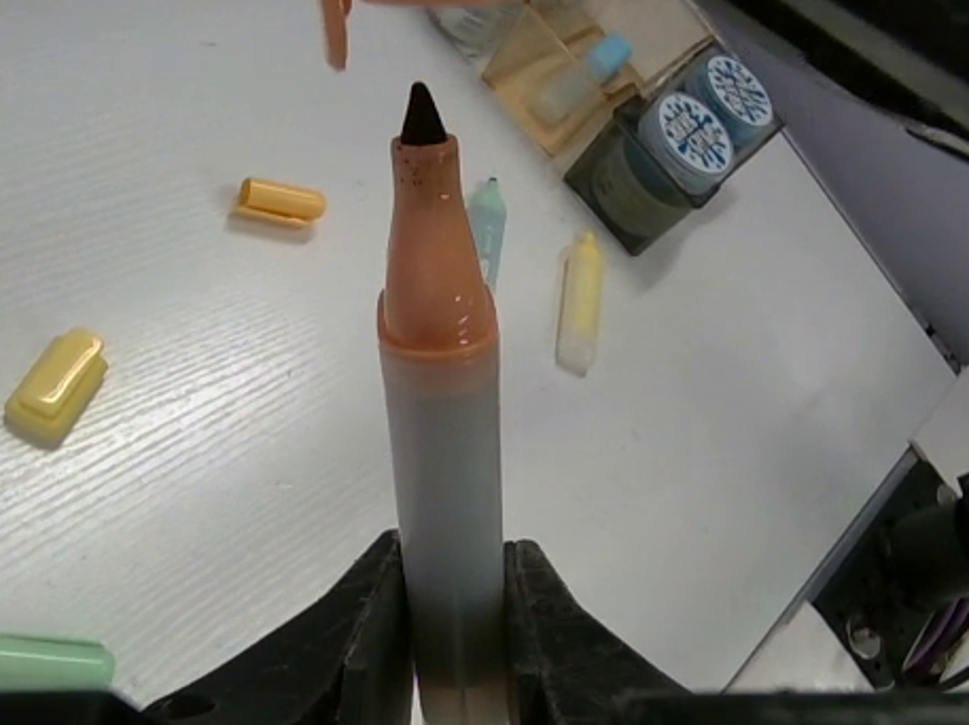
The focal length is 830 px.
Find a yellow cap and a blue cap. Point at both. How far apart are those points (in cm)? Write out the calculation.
Yellow cap: pixel (263, 200), depth: about 40.3 cm
Blue cap: pixel (611, 51), depth: about 57.5 cm
Gap in the image plane: about 25.1 cm
Depth gap = 57.5 - 40.3 = 17.2 cm
Total distance = sqrt(gap in the image plane^2 + depth gap^2) = sqrt(25.1^2 + 17.2^2) = 30.4 cm
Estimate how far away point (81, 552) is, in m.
0.321
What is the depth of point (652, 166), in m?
0.498
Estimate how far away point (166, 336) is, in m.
0.370
